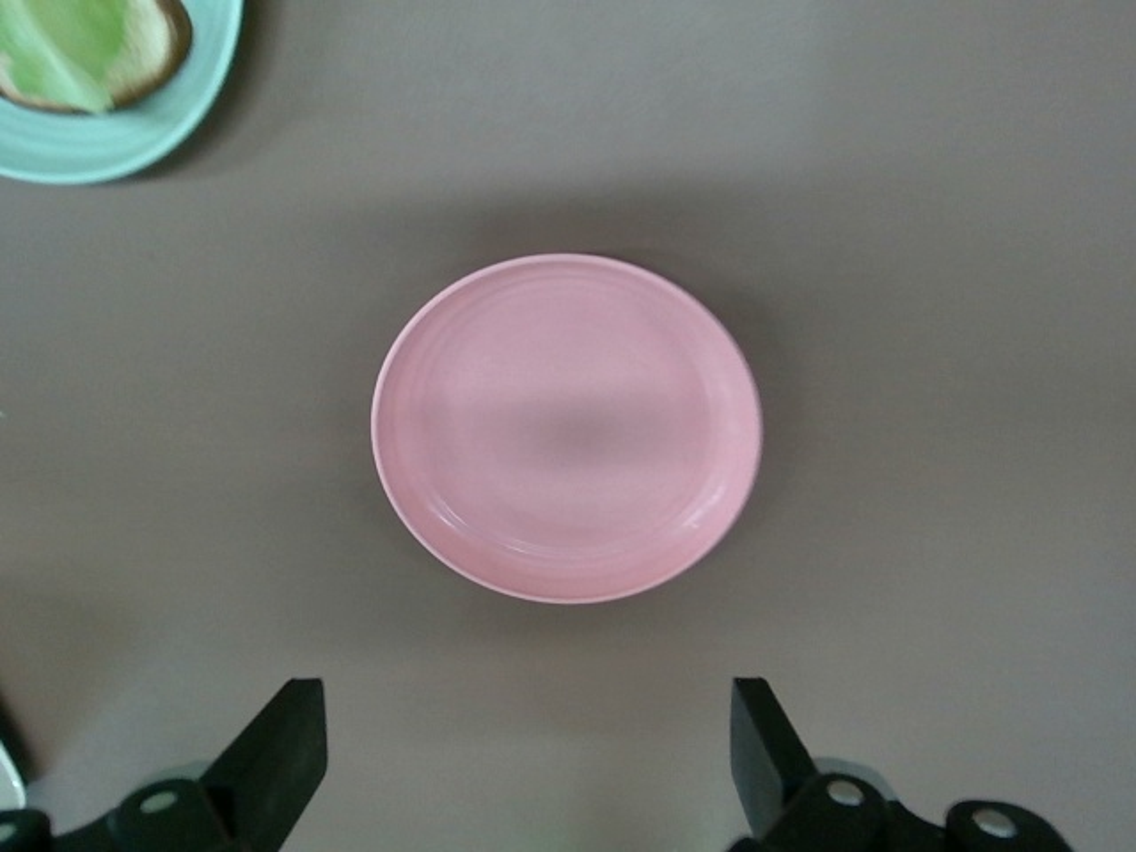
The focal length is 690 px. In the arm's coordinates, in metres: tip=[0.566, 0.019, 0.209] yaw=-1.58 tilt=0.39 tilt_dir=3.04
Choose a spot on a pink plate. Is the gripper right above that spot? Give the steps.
Pink plate: pixel (565, 416)
Going straight down, the gripper lands at: (566, 362)
Offset right in the image ≈ -0.002 m
Offset up in the image ≈ -0.031 m
Image right, in the arm's axes = (cos(yaw), sin(yaw)) = (cos(-1.58), sin(-1.58)) = (-0.009, -1.000)
Image up, in the arm's axes = (-sin(yaw), cos(yaw)) = (1.000, -0.009)
Move = offset right · image right + offset up · image up = -0.002 · (-0.009, -1.000) + (-0.031) · (1.000, -0.009) = (-0.031, 0.002) m
Goal = tip + move = (0.566, 0.019) + (-0.031, 0.002) = (0.535, 0.021) m
Distance to move = √((-0.031)² + 0.002²) = 0.031 m
Lined up (within 0.02 m)? 0.031 ≥ 0.02, so no
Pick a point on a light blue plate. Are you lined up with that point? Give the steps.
Light blue plate: pixel (45, 149)
Going straight down, the gripper lands at: (566, 362)
Offset right in the image ≈ -0.233 m
Offset up in the image ≈ 0.108 m
Image right, in the arm's axes = (cos(yaw), sin(yaw)) = (cos(-1.58), sin(-1.58)) = (-0.009, -1.000)
Image up, in the arm's axes = (-sin(yaw), cos(yaw)) = (1.000, -0.009)
Move = offset right · image right + offset up · image up = -0.233 · (-0.009, -1.000) + 0.108 · (1.000, -0.009) = (0.110, 0.232) m
Goal = tip + move = (0.566, 0.019) + (0.110, 0.232) = (0.676, 0.251) m
Distance to move = √(0.110² + 0.232²) = 0.257 m
Lined up (within 0.02 m)? 0.257 ≥ 0.02, so no
